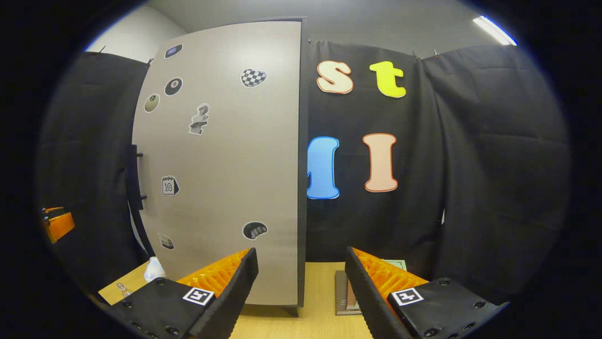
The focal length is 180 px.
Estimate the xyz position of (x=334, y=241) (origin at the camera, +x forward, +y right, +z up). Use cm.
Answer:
(87.1, 17.6, -43.1)

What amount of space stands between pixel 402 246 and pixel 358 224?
30.2 cm

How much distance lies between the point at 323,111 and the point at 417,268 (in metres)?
1.068

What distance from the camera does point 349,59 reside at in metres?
0.828

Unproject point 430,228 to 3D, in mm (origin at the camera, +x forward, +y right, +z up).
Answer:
(677, 649, -328)

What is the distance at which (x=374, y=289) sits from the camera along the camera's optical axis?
7.2 cm

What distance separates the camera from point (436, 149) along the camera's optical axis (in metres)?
0.706

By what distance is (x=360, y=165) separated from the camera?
85.6 cm

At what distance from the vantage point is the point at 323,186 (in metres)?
0.852

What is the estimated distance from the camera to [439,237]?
1.975 feet

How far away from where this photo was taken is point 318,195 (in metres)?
0.853

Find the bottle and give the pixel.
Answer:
(124, 289)

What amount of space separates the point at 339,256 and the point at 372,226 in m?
0.259

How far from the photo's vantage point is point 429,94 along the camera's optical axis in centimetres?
73.3

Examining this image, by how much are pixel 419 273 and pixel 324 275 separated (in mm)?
574

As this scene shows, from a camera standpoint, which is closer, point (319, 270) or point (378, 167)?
point (319, 270)

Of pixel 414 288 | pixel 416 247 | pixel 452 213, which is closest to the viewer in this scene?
pixel 414 288

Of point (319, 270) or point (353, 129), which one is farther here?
point (353, 129)
